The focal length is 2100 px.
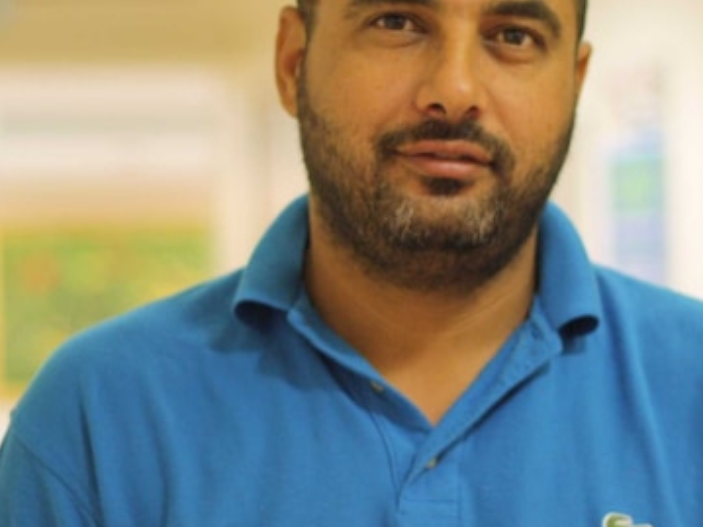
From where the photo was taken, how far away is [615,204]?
5573 mm

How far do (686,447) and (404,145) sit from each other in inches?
12.2

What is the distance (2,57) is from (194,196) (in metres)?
2.81

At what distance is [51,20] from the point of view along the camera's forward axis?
30.3ft

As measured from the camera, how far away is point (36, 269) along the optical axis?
38.3 feet

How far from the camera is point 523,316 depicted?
5.42 ft

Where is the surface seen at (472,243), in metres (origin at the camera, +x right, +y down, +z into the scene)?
(0.09, -0.01, 1.56)

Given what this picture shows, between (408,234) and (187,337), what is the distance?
8.0 inches

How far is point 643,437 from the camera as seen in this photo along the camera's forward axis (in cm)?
157

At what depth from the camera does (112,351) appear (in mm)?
1613

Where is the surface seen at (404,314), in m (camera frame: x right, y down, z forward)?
(0.04, 0.04, 1.63)

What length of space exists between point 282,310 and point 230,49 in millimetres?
7707

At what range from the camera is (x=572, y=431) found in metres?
1.58

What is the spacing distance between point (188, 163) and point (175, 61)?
2.00 metres

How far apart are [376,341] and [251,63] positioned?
7380 mm

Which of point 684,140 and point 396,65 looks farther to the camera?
point 684,140

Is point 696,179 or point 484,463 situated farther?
point 696,179

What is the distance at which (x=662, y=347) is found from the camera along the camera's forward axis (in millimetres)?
1627

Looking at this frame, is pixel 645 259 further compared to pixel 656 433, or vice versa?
pixel 645 259

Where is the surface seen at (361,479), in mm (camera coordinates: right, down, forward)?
(7, 158, 1536)

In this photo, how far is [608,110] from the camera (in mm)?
5627
